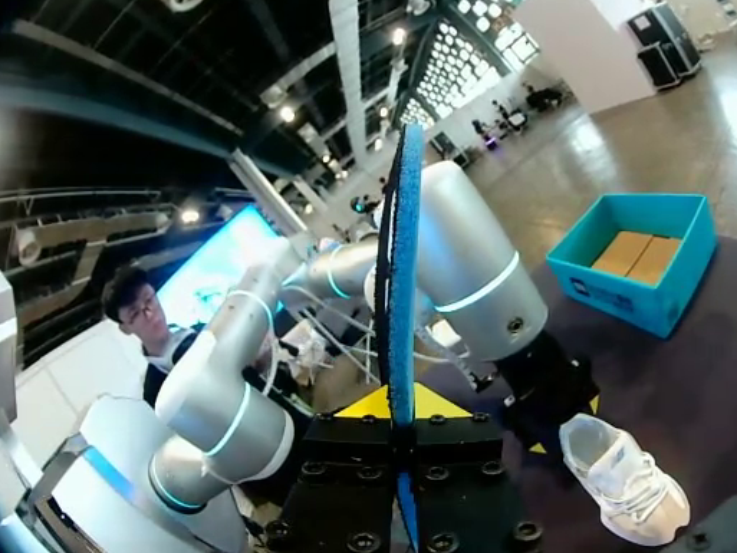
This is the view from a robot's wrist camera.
> What is the depth value of the spot at pixel (594, 101)?
(A) 2.03 metres
(B) 3.84 metres
(B)
> Okay, the spot at pixel (344, 63) versus the spot at pixel (213, 98): which one's closer to the camera?
(A) the spot at pixel (344, 63)
(B) the spot at pixel (213, 98)
(B)
> What is the depth value of the spot at pixel (270, 440)?
(A) 0.33 metres
(B) 0.58 metres
(C) 0.10 metres
(D) 0.18 metres
(A)
> Tell me how far into the scene the spot at pixel (246, 129) sits, measured from the camera.
(A) 1.78 metres
(B) 3.30 metres
(C) 6.13 metres
(C)
> Estimate the real-world distance between the spot at pixel (305, 141) and the spot at pixel (246, 129).
(A) 17.08 metres
(B) 1.74 metres
(C) 7.98 metres
(D) 3.72 metres
(B)
